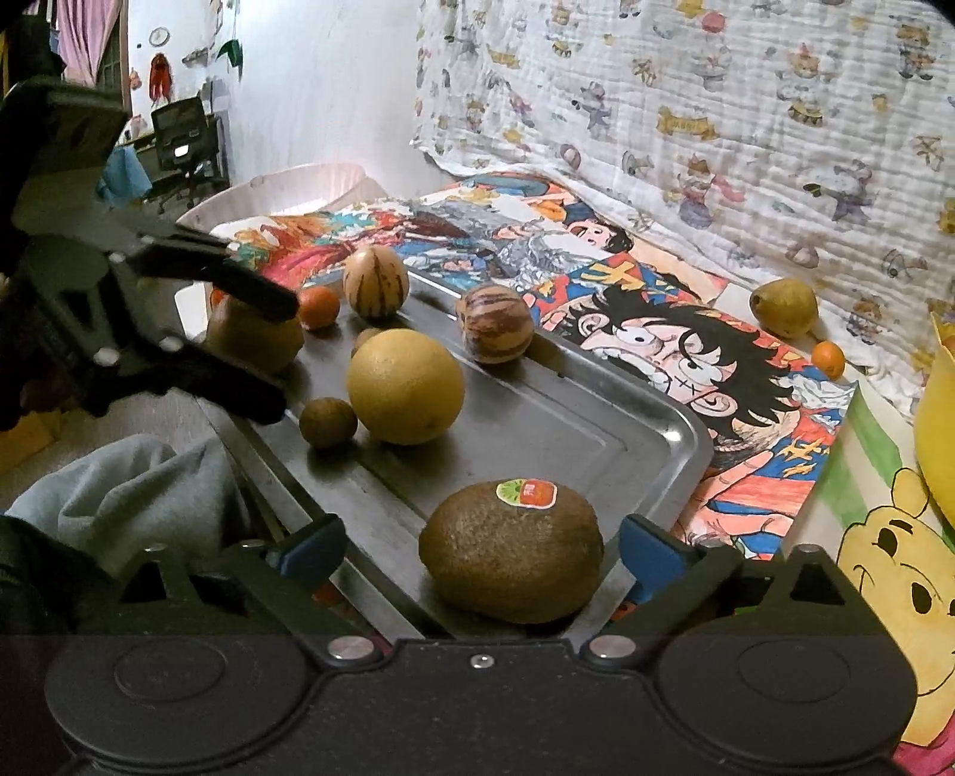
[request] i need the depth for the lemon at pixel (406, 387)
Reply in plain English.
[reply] 19.5 centimeters or so.
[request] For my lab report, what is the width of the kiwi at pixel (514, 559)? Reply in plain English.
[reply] Maybe 6.5 centimeters.
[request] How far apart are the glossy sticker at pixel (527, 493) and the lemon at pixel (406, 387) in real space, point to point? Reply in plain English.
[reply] That's roughly 7.7 centimeters.
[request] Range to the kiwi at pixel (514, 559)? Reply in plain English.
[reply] Around 13.6 centimeters.
